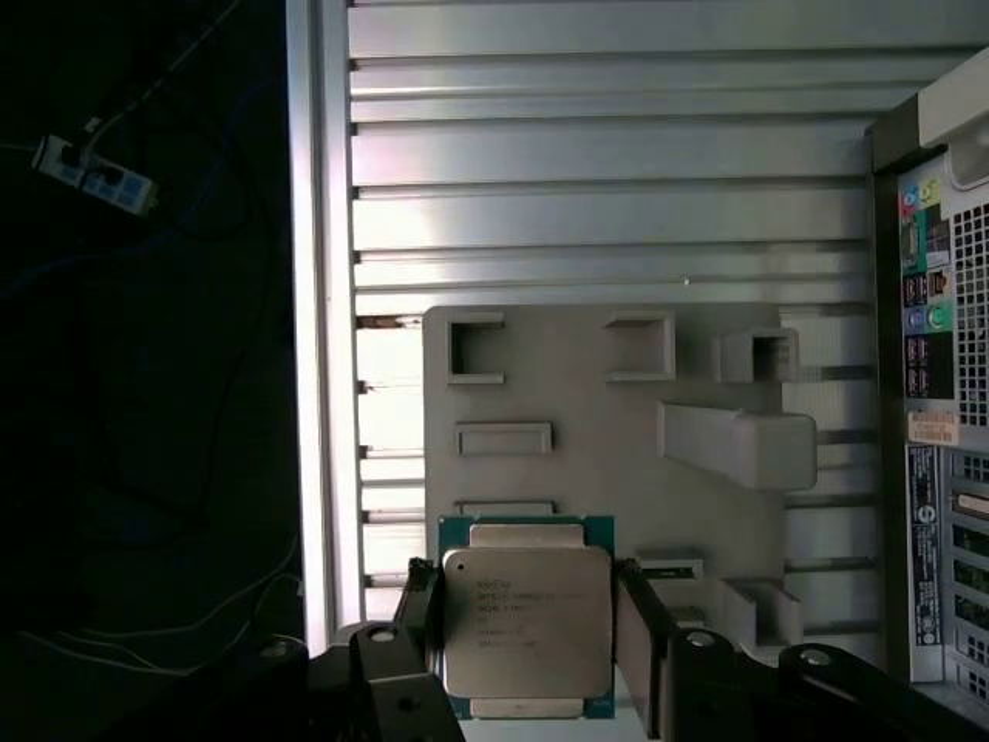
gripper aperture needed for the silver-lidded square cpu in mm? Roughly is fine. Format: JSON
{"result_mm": 41}
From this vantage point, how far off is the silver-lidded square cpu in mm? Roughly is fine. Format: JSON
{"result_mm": 150}
